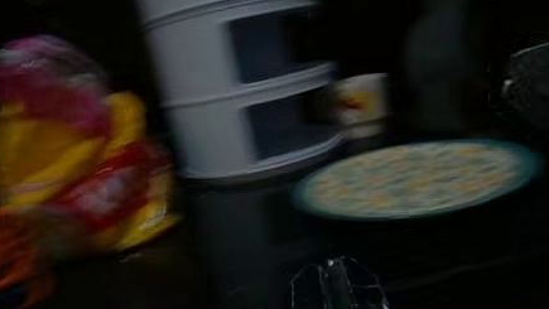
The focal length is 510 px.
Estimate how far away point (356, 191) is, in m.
0.488
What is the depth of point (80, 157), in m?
0.464
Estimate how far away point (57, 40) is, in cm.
46.0
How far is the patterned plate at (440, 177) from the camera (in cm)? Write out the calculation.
Actual span ~ 21.5 cm
Edges: (295, 195), (539, 165)
Apparent span = sqrt((539 - 295)**2 + (195 - 165)**2) = 246 px
Distance = focal length * actual span / apparent span = 510 * 21.5 / 246 = 44.6 cm
